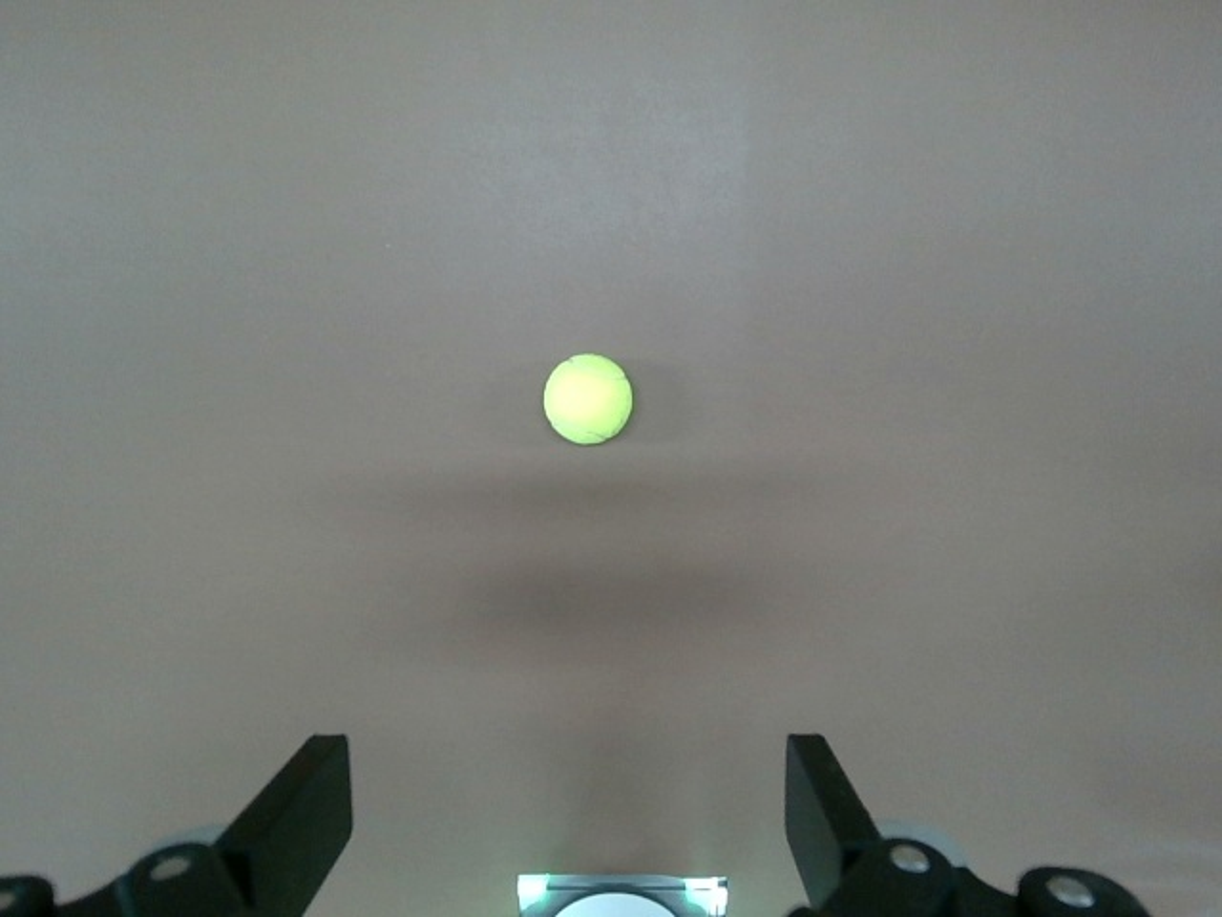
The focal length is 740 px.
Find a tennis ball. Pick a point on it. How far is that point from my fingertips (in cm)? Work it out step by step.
Where the fingertips would meet: at (570, 746), depth ≈ 16.4 cm
Tennis ball: at (587, 392), depth ≈ 53.1 cm
Forward = object depth - fingertip depth = 53.1 - 16.4 = 36.7 cm
Right of the fingertips ≈ -1.1 cm
Down from the fingertips ≈ -11.5 cm
Straight-line distance = sqrt(forward^2 + right^2 + down^2) = sqrt(36.7^2 + (-1.1)^2 + (-11.5)^2) = 38.5 cm
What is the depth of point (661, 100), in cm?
53.2
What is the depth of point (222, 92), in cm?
53.2
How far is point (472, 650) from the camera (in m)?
0.623
